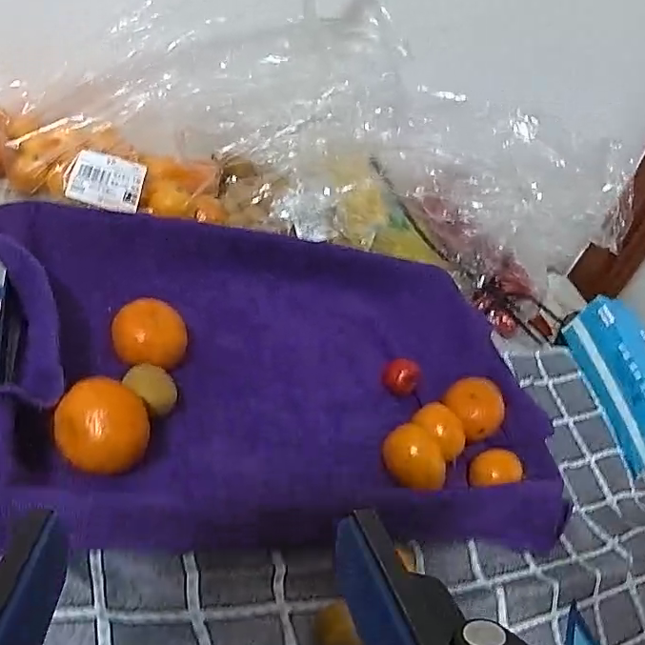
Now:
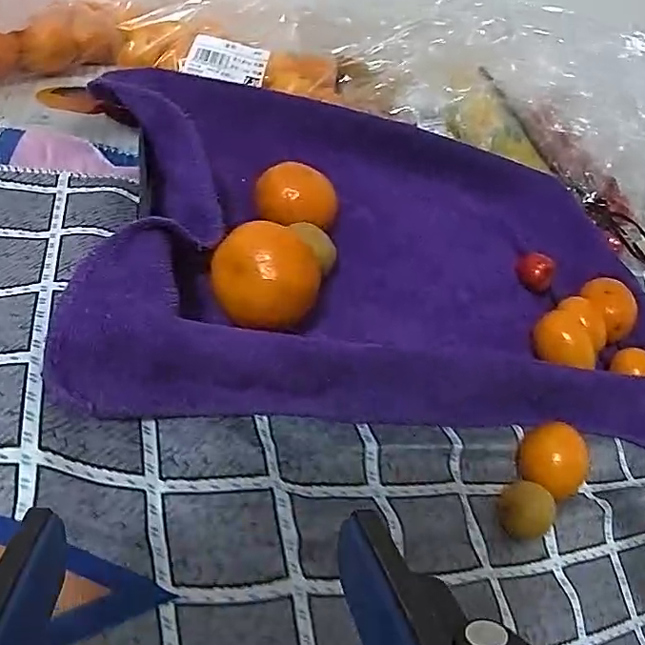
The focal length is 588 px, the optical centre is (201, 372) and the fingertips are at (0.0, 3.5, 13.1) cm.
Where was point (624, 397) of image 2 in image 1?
[472, 508]
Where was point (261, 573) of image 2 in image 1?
out of view
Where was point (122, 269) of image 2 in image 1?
out of view
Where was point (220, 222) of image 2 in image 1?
[62, 381]
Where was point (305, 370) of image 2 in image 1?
[131, 517]
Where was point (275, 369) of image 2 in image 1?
[104, 517]
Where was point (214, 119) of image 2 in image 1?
[83, 256]
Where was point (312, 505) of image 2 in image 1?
[132, 630]
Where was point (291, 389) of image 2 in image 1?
[119, 532]
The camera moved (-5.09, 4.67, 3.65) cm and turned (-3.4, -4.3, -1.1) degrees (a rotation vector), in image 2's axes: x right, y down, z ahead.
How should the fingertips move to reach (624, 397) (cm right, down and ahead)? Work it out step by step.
Same point in image 1: (472, 508)
Lens distortion: too large to triangulate
Depth ~ 24.4 cm
Right of the camera ~ 21.7 cm
Down from the camera ~ 1.3 cm
From the fingertips = (right, down, depth) - fingertips = (21.7, 1.3, 24.4) - (0.0, 3.5, 13.1) = (21.7, -2.2, 11.3) cm
Would closing now pinch that exact spot? no
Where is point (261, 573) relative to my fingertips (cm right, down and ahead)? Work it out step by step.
Same point in image 1: out of view, so can't triangulate
Depth ~ 17.3 cm
Right of the camera ~ 1.9 cm
Down from the camera ~ 6.2 cm
From the fingertips = (right, down, depth) - fingertips = (1.9, 6.2, 17.3) - (0.0, 3.5, 13.1) = (1.9, 2.7, 4.2) cm
Would closing now pinch that exact spot? no
